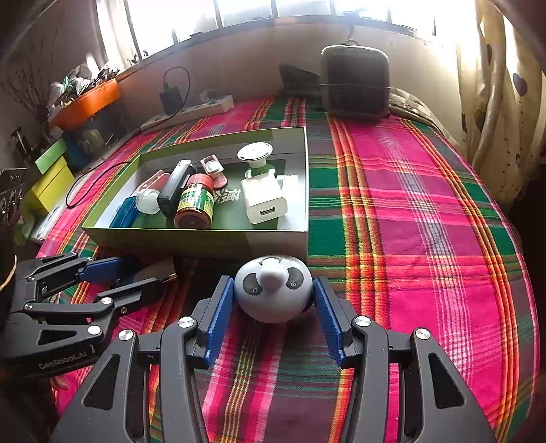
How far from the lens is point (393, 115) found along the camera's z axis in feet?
1.082

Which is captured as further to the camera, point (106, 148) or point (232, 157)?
point (106, 148)

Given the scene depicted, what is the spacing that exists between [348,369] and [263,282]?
0.073 meters

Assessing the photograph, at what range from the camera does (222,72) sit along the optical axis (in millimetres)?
440

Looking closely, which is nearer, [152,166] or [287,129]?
[287,129]

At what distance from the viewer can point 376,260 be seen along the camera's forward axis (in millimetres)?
138

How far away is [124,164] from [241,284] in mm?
403

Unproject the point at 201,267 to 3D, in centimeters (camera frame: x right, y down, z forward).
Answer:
(-5.6, 3.6, 15.7)

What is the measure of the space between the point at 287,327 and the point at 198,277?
0.078 m

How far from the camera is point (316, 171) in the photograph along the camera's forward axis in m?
0.220

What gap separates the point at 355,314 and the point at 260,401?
76mm

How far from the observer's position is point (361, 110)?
11.53 inches

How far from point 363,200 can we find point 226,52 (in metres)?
0.509

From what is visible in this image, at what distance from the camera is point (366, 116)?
30.0 cm

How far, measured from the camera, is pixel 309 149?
25.3cm

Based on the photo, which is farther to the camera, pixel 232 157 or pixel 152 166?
pixel 152 166

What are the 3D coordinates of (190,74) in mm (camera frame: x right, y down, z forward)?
(-224, -408, 443)

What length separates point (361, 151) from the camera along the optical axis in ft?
0.784

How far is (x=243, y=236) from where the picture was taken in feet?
0.432

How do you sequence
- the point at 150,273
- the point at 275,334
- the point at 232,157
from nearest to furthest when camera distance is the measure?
the point at 275,334
the point at 150,273
the point at 232,157

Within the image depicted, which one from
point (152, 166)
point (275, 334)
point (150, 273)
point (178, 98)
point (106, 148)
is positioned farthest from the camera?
point (106, 148)

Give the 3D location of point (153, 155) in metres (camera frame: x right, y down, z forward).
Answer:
(-0.172, -0.097, 0.259)
